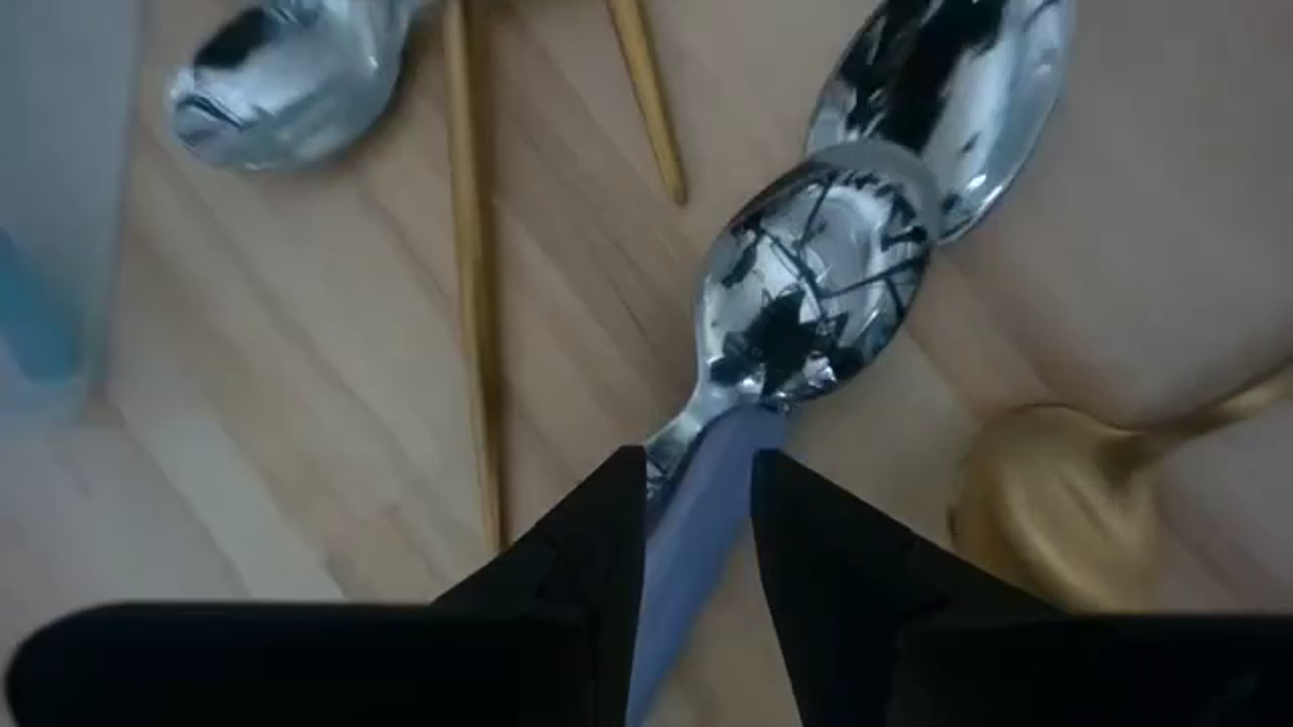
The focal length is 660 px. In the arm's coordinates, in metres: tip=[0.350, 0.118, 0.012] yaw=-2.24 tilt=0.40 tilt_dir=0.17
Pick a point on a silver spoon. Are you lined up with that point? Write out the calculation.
Silver spoon: pixel (809, 285)
Where the gripper would land: (717, 476)
Error right in the image ~ 0.015 m
Error up in the image ~ 0.032 m
Image right, in the arm's axes = (cos(yaw), sin(yaw)) = (cos(-2.24), sin(-2.24)) = (-0.620, -0.784)
Image up, in the arm's axes = (-sin(yaw), cos(yaw)) = (0.784, -0.620)
Move = error right * image right + error up * image up = 0.015 * (-0.620, -0.784) + 0.032 * (0.784, -0.620) = (0.016, -0.032) m
New position = tip + move = (0.350, 0.118) + (0.016, -0.032) = (0.366, 0.086) m
Length of the move = sqrt(0.016**2 + (-0.032)**2) = 0.036 m
Lined up (within 0.02 m)? 0.036 >= 0.02, so no
